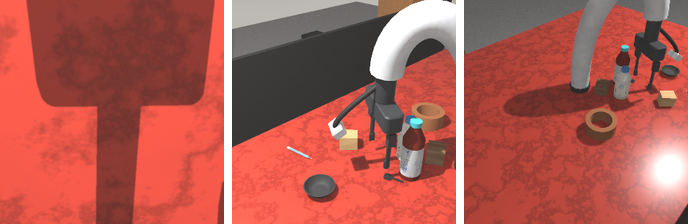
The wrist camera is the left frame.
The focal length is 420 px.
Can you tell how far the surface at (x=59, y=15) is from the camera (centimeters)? It's roughly 13.5 cm from the lens.
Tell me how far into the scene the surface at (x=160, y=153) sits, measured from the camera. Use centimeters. Approximately 16.9 cm.
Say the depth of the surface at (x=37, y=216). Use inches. 7.2 in, roughly.
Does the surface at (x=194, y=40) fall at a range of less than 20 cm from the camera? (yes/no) yes
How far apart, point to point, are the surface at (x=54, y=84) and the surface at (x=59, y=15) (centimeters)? approx 2.5 cm
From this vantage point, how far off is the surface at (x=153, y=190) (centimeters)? Depth: 18.0 cm.
